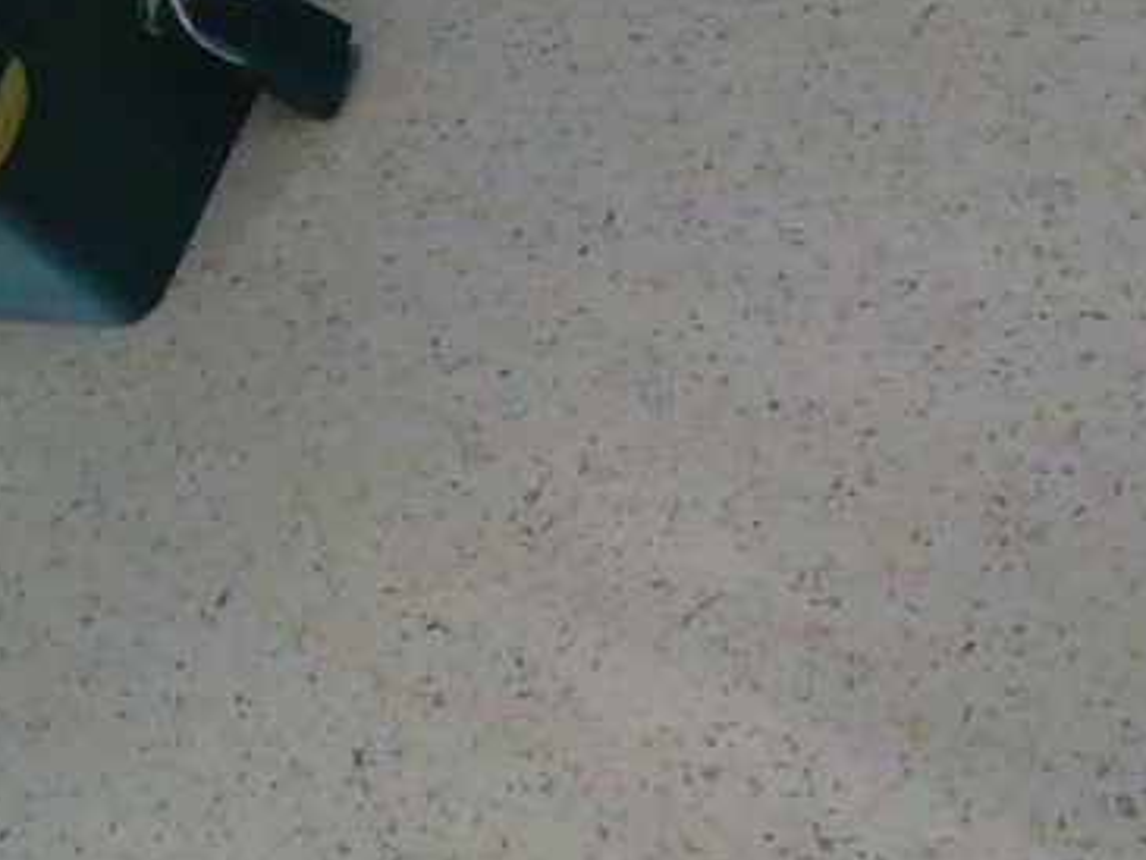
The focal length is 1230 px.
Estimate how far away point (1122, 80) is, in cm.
30.5
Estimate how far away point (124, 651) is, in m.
0.31
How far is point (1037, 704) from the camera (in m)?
0.25
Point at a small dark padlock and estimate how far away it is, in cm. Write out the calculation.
Pixel: (299, 54)
Edges: (243, 70), (278, 0)
Size in pixels = sqrt((278 - 243)^2 + (70 - 0)^2) = 78 px
True size: about 2.3 cm
Depth = focal length * true size / size in pixels = 1230 * 2.3 / 78 = 36.3 cm
